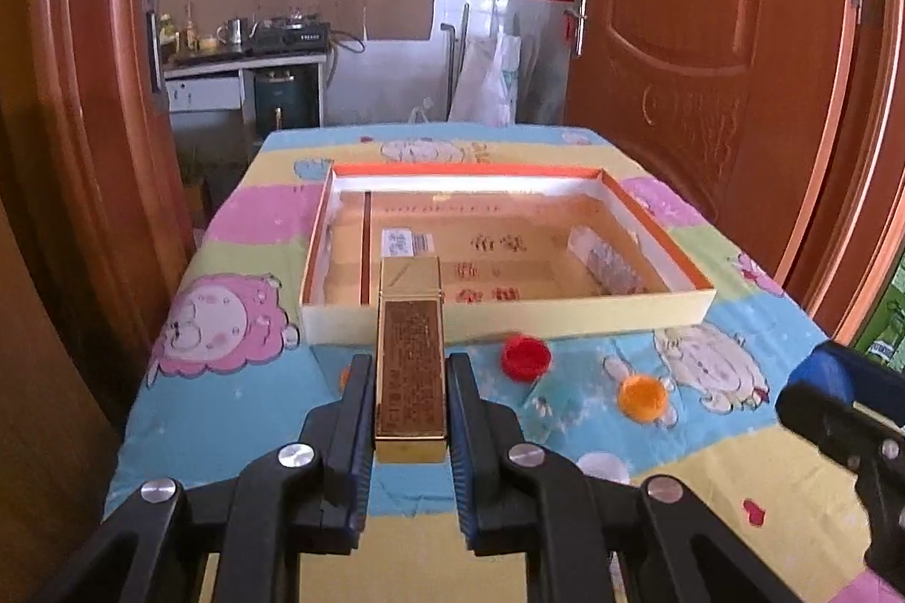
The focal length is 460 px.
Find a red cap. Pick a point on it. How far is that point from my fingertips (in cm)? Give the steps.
Where the fingertips would meet: at (412, 368), depth ~ 13.1 cm
Red cap: at (525, 353), depth ~ 27.0 cm
Ahead = object depth - fingertip depth = 27.0 - 13.1 = 13.9 cm
Right of the fingertips ~ 6.9 cm
Down from the fingertips ~ 2.9 cm
Straight-line distance = sqrt(ahead**2 + right**2 + down**2) = sqrt(13.9**2 + 6.9**2 + 2.9**2) = 15.8 cm
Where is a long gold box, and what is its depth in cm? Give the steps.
Pixel: (409, 363)
Edge pixels: (376, 359), (444, 359)
Size in the image = 444 - 376 = 68 px
Actual size ~ 1.8 cm
Depth = focal length * actual size / size in the image = 460 * 1.8 / 68 = 12.2 cm
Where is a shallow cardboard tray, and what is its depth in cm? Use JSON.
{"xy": [491, 318], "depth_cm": 27.7}
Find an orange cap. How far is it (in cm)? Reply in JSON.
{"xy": [641, 396], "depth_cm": 23.3}
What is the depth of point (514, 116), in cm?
171.1
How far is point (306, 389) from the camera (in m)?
0.249
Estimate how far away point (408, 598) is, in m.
0.149
